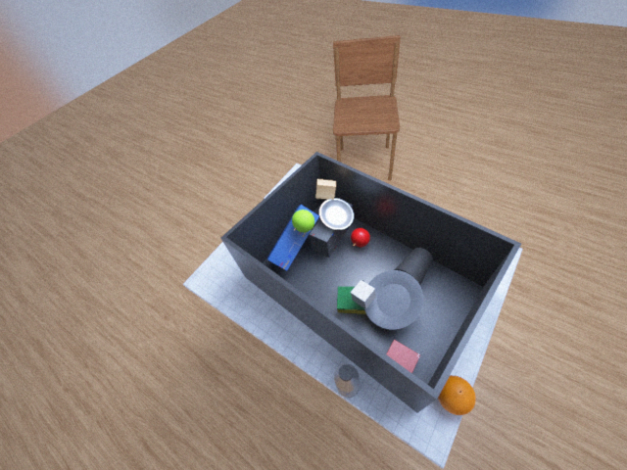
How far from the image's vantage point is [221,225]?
7.585 ft

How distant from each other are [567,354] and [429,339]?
1.264 metres

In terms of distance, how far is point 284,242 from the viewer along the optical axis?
3.006 ft

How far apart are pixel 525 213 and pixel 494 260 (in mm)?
1617

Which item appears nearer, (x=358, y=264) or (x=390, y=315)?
(x=390, y=315)

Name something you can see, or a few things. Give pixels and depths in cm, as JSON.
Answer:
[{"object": "box", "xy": [289, 243], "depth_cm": 91.9}, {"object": "cup", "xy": [416, 263], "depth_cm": 85.0}, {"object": "bottle", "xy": [347, 380], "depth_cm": 64.1}, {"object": "bowl", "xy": [336, 213], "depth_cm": 95.4}]

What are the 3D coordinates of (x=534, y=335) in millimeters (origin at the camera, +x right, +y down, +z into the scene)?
(1157, 526, 1618)

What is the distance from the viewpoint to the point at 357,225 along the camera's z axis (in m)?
1.047

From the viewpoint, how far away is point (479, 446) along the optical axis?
4.526 ft

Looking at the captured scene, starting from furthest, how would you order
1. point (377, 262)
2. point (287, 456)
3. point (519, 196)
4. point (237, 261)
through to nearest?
point (519, 196)
point (287, 456)
point (377, 262)
point (237, 261)

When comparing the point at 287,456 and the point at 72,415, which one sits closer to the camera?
the point at 287,456

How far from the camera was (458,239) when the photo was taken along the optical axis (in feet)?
2.637

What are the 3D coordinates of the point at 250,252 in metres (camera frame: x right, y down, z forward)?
(-0.189, 0.051, 0.921)

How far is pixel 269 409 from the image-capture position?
61.49 inches

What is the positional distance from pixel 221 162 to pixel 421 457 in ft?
8.202

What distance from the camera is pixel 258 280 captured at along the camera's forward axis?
0.874m

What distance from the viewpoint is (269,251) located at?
1004mm

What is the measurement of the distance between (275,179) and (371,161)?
0.800 m
